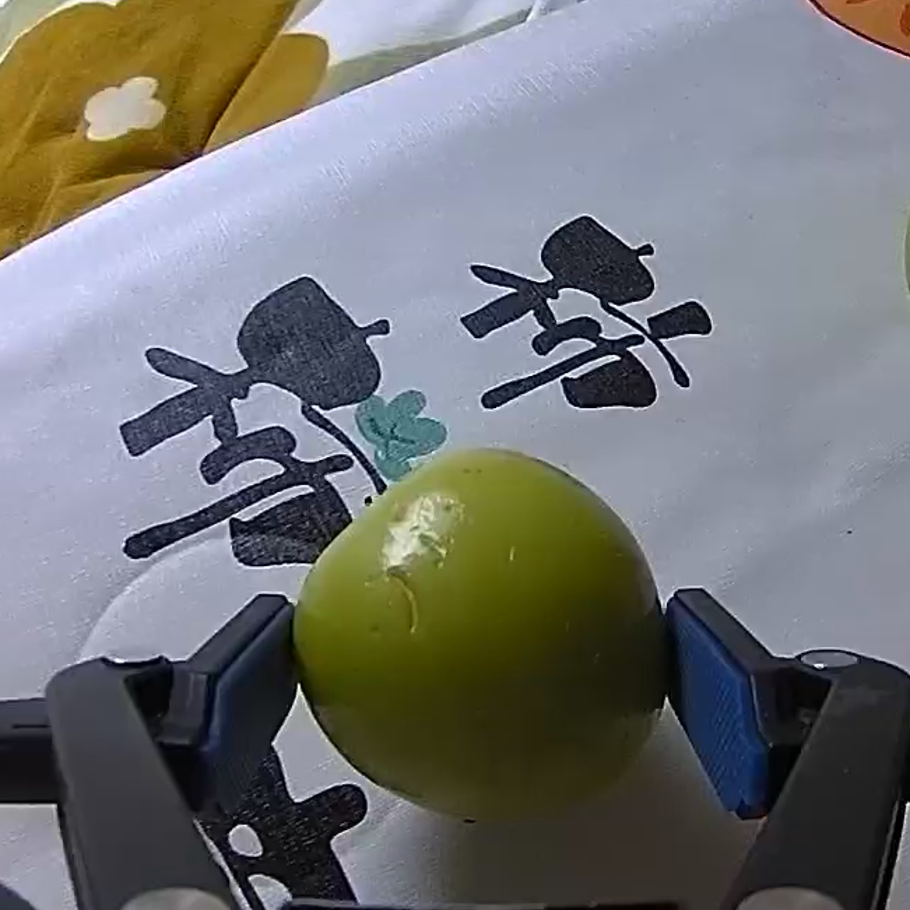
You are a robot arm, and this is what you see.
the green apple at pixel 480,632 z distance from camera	5.0 inches.
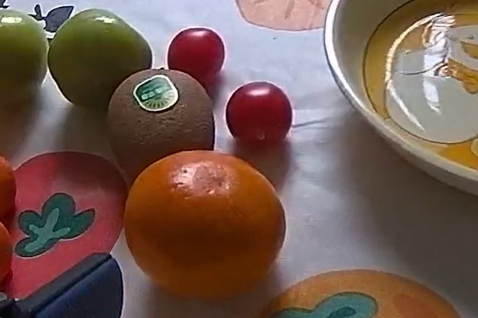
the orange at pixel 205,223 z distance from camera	8.8 inches.
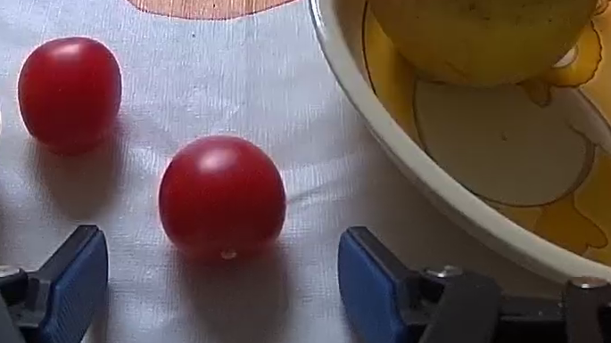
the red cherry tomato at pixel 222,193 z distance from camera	6.2 inches.
